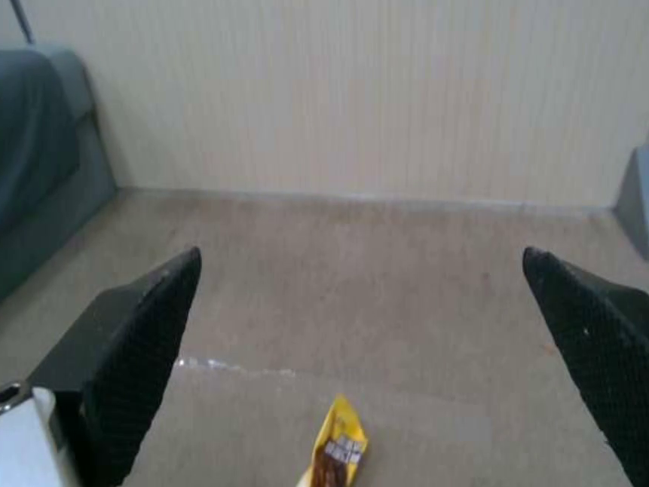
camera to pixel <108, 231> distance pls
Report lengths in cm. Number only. 87.5
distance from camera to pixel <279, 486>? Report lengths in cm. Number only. 43.2
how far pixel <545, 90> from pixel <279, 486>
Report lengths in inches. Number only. 26.7
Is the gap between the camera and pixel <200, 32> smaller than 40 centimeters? No.
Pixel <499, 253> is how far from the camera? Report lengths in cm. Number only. 69.0
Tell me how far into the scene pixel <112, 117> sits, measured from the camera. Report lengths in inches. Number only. 36.1
